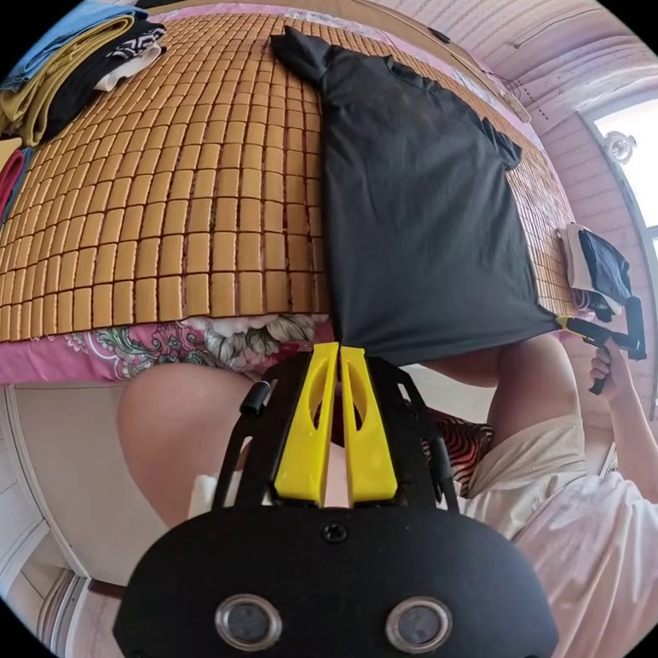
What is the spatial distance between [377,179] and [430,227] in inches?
4.38

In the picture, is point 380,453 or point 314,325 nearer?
point 380,453

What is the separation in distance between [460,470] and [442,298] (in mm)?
295

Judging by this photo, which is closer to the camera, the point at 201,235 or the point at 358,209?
the point at 201,235

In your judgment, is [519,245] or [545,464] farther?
[519,245]

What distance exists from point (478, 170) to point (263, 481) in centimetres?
68.9

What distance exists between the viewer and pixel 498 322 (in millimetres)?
404

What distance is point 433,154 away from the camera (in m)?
0.386

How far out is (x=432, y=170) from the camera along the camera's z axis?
14.70 inches

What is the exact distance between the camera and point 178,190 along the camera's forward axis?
8.86 inches

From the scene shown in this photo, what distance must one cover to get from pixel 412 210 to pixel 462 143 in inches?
14.50

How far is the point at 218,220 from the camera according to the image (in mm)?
237

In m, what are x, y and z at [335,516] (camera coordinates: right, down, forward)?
(0.001, 0.044, 0.047)

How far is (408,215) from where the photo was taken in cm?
33.0

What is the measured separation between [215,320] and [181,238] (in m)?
0.097

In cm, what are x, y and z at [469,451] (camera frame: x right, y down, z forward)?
(25.4, 22.0, 35.5)

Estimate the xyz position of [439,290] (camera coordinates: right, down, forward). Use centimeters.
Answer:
(16.5, -6.0, 33.6)

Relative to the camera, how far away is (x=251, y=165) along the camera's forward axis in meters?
0.257

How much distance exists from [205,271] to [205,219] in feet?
0.203

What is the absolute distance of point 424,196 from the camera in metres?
0.351

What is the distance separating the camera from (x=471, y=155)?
17.68 inches

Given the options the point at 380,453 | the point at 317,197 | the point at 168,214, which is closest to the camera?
the point at 380,453

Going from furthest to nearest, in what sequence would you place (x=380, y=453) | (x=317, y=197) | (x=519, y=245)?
(x=519, y=245), (x=317, y=197), (x=380, y=453)
